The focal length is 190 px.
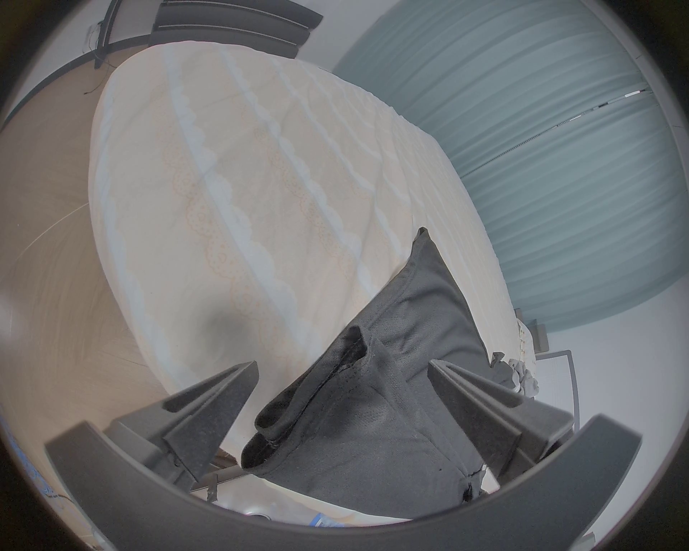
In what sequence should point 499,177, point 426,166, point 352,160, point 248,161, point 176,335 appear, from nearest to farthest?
point 176,335 < point 248,161 < point 352,160 < point 426,166 < point 499,177

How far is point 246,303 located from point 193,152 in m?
0.11

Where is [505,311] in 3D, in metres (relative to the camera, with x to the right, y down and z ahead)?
(0.776, 0.172, 0.706)

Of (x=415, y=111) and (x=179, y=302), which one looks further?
(x=415, y=111)

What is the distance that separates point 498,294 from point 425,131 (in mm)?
1297

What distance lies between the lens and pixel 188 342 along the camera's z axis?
0.08 m

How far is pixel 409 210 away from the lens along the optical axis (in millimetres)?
255

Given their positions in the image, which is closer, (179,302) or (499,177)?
(179,302)

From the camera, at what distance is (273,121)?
14.7 centimetres

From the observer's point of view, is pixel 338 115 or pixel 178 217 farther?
pixel 338 115

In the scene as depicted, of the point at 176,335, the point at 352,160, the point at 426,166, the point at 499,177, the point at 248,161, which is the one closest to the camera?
the point at 176,335

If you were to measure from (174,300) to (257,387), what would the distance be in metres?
0.07

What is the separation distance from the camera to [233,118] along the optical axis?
0.393ft

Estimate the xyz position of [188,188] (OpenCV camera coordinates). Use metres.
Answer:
(-0.098, -0.055, 0.089)

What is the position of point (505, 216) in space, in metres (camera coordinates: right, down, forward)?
(1.229, -0.451, 1.092)

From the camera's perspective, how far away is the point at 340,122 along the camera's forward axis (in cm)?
23.5

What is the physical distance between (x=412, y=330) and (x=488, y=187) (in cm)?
151.1

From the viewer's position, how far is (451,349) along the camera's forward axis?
0.724 feet

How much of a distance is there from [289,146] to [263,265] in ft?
0.41

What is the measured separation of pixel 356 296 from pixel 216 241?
0.360ft

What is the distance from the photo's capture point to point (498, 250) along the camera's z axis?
4.098ft

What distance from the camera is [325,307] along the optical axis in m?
0.13

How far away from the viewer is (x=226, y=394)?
5.9 centimetres
